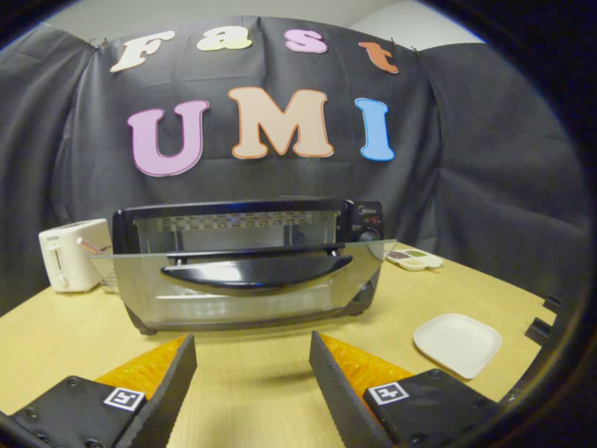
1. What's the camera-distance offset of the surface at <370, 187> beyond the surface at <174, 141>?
About 22.9 cm
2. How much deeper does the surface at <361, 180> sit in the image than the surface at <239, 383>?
About 67.9 cm
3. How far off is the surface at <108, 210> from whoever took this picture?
About 62.8 cm
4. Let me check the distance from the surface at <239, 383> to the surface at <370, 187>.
About 86.0 cm
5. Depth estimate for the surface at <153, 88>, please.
About 61.0 cm
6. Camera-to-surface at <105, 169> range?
About 60.5 cm
